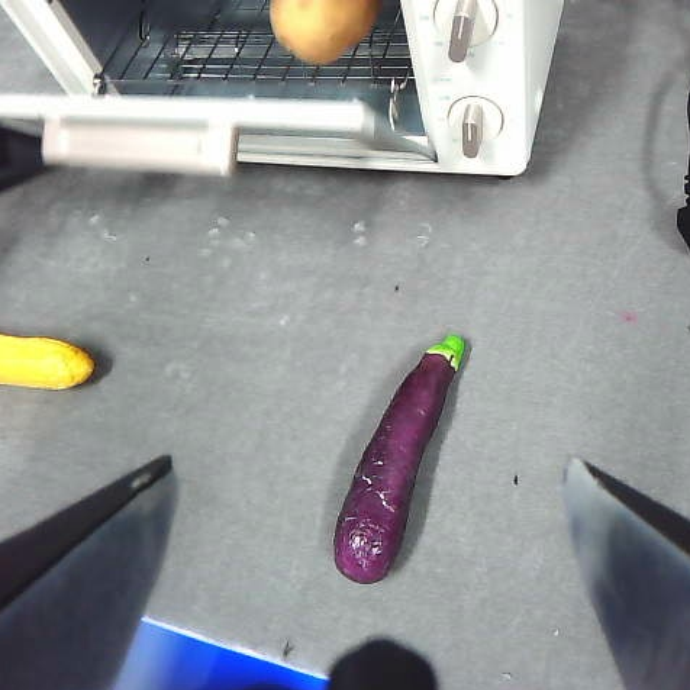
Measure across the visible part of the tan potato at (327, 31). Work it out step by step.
True size ≈ 5.6 cm
Opposite edges: (274, 31), (367, 31)
Size in pixels = 367 - 274 = 93 px
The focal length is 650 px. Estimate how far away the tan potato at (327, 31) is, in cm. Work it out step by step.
Depth = focal length * true size / size in pixels = 650 * 5.6 / 93 = 39.1 cm
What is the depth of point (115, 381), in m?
0.483
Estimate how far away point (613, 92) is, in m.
0.525
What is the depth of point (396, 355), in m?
0.446
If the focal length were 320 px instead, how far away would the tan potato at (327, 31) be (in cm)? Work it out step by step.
Depth = focal length * true size / size in pixels = 320 * 5.6 / 93 = 19.3 cm
